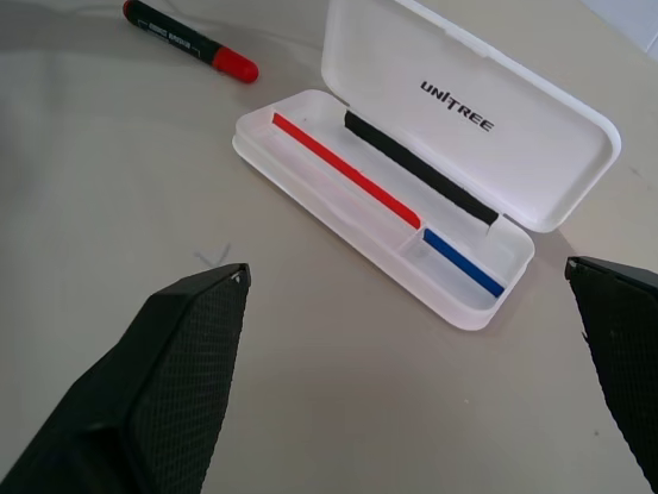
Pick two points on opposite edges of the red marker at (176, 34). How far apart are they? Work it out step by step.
True span ≈ 12.0 cm
Opposite edges: (123, 6), (257, 77)
Apparent span = sqrt((257 - 123)^2 + (77 - 6)^2) = 152 px
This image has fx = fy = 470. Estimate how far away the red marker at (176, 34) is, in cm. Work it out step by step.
Distance = focal length * true span / apparent span = 470 * 12.0 / 152 = 37.1 cm
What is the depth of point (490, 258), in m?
0.29
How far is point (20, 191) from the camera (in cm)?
24.0
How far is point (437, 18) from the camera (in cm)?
25.7
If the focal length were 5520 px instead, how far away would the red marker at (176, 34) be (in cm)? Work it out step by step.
Distance = focal length * true span / apparent span = 5520 * 12.0 / 152 = 435.8 cm
